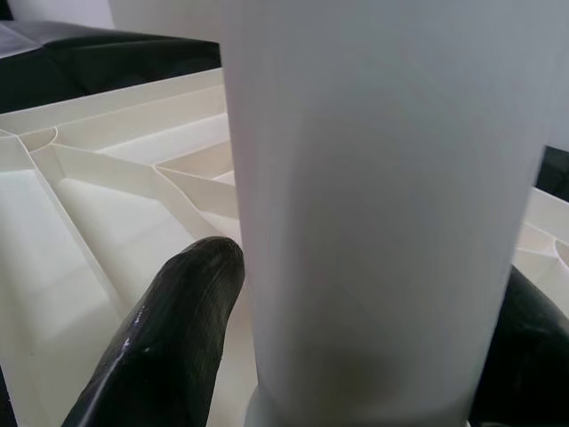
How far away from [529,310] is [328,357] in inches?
1.35

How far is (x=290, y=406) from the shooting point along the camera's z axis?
0.208 feet

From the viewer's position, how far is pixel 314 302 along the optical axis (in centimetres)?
5.6

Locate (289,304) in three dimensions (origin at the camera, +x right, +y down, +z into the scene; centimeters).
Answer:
(0.1, 1.5, 5.8)

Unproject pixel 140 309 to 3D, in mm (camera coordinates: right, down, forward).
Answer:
(-26, 18, 64)

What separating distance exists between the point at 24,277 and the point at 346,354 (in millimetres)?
194

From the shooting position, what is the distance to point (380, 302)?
5.4 cm

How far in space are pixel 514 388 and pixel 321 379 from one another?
31 mm

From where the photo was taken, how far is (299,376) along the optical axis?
0.061 meters

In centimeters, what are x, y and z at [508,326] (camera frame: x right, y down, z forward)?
(3.7, 1.9, 5.9)

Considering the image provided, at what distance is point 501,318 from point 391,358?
2.1 cm

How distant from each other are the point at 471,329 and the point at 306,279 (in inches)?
1.08

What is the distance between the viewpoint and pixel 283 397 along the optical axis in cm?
6.3

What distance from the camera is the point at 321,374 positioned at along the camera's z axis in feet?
0.193

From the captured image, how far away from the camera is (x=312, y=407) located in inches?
2.43

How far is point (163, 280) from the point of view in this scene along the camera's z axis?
0.228ft

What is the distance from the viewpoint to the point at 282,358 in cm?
6.2
